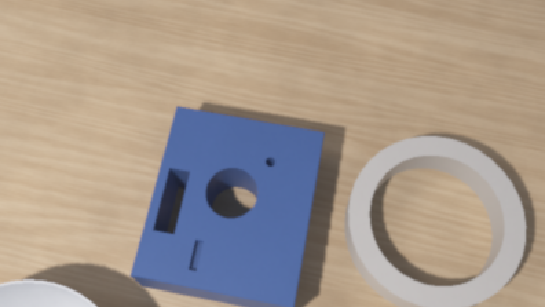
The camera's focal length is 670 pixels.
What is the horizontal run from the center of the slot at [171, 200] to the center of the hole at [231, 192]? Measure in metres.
0.033m
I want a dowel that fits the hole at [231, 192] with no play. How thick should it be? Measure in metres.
0.029m
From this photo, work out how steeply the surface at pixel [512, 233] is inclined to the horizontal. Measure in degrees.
0 degrees
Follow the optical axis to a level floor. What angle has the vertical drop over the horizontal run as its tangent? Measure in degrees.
70 degrees
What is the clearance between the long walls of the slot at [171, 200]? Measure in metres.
0.012m
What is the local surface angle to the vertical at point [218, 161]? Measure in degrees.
89 degrees
